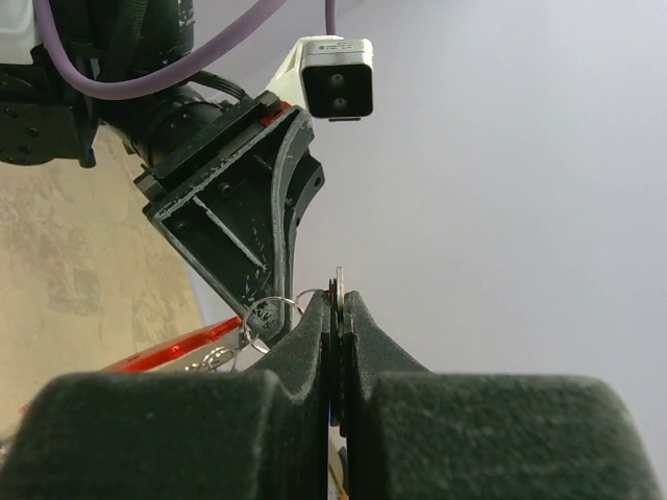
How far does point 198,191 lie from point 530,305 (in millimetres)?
600

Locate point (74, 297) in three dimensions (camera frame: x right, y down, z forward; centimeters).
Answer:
(-36.2, 5.7, 55.1)

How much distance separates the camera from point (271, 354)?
0.088 metres

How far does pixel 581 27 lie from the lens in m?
0.687

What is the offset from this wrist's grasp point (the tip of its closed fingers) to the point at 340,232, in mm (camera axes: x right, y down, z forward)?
(1, -59, 624)

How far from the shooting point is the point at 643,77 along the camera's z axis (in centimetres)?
64.5

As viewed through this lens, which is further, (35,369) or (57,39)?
(35,369)

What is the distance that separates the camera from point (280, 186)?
0.703 feet

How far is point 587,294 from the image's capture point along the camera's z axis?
631 millimetres

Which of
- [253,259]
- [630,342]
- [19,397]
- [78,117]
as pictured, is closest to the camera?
[253,259]

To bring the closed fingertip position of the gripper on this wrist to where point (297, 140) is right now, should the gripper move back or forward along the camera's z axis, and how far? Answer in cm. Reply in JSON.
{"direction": "forward", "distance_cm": 7.1}

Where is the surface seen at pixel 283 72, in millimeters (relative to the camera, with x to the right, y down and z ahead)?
(-32, -105, 234)

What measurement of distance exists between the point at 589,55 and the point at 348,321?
785 millimetres

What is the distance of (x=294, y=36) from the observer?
0.841m

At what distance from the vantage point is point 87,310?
55.9cm

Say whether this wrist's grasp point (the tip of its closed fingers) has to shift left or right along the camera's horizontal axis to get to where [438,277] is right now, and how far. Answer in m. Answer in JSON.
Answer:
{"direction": "right", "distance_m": 0.170}

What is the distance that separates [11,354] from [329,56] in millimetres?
470

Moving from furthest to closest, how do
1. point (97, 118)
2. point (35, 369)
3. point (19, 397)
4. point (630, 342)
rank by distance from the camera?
point (630, 342)
point (35, 369)
point (19, 397)
point (97, 118)

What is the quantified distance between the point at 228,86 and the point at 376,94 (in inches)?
23.60

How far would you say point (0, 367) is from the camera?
1.411ft

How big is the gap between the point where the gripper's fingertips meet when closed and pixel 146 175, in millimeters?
121

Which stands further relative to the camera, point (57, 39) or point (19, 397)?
point (19, 397)

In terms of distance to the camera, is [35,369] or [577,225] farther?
[577,225]

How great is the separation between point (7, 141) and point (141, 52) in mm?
95

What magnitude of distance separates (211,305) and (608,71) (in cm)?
82.1

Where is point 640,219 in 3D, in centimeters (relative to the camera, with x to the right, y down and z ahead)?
(45.9, -5.6, 61.9)

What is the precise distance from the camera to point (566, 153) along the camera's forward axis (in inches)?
26.23
